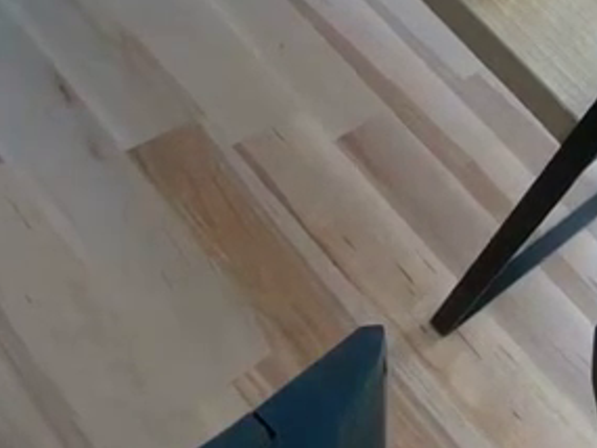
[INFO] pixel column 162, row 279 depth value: 30.3 cm
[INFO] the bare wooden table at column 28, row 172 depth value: 32.0 cm
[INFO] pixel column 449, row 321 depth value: 30.0 cm
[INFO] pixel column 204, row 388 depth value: 28.1 cm
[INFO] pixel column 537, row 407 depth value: 29.7 cm
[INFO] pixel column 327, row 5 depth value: 41.2 cm
